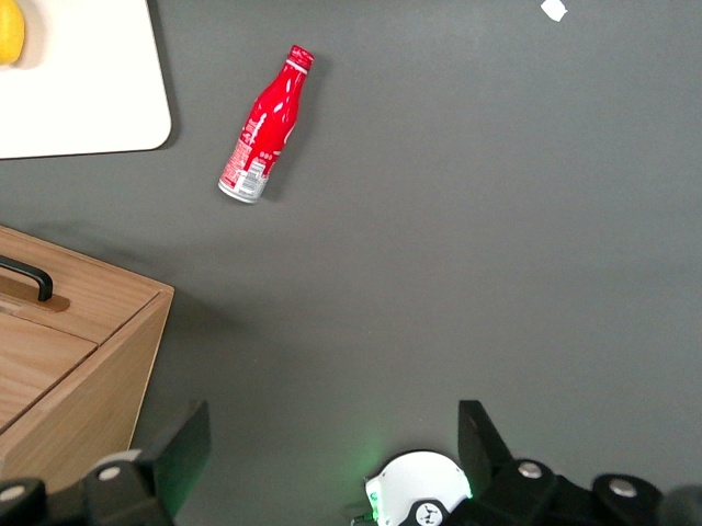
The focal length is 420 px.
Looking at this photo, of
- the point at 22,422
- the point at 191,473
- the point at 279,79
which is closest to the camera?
the point at 191,473

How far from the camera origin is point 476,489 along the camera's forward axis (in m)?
0.114

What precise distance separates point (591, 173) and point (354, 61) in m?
0.339

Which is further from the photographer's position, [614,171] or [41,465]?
[614,171]

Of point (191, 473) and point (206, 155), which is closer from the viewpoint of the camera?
point (191, 473)

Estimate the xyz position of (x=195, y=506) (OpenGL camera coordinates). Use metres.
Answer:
(-0.281, -0.428, -0.735)

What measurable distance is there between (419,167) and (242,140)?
22.1cm

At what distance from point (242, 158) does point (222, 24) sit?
0.518 feet

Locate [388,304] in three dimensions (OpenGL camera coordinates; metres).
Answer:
(0.047, -0.059, -0.610)

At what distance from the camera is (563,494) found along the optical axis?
0.090 m

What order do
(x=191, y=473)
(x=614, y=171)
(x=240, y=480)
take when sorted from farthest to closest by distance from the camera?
(x=240, y=480), (x=614, y=171), (x=191, y=473)

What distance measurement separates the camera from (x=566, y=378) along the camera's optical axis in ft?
2.165

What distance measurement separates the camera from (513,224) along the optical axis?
0.574 m

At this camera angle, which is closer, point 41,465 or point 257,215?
point 41,465

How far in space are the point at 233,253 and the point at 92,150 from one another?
21.4cm

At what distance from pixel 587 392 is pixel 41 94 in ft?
2.851

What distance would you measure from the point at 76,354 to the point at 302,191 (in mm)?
312

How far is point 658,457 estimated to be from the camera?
718mm

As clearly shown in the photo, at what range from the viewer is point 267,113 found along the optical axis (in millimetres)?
476

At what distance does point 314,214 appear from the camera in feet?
1.852

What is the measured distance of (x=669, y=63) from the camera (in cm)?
50.9

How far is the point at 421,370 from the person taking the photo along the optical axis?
64.9cm

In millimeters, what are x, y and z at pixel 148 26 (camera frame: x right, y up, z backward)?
(-240, 274, -483)
